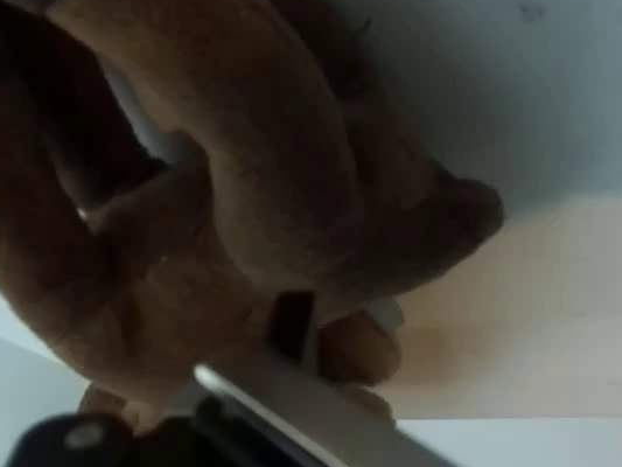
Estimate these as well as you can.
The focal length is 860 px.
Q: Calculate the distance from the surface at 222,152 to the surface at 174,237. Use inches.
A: 1.9 in
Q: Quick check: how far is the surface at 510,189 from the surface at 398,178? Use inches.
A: 1.9 in
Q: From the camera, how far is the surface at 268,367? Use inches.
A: 4.9 in
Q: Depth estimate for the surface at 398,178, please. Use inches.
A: 6.8 in
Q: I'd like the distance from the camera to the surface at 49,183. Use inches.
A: 7.3 in
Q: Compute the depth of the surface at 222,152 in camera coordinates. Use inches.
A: 5.8 in
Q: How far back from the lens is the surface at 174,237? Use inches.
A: 7.5 in
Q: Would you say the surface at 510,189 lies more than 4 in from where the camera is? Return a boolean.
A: true
